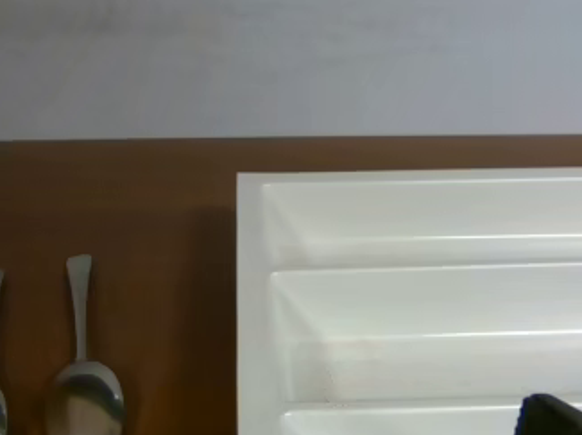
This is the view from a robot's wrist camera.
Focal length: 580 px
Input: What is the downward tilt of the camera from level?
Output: 31°
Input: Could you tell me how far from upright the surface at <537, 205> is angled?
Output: 6°
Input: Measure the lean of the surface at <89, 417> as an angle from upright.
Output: 71°
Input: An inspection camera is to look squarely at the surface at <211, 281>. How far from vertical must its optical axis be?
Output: 0°
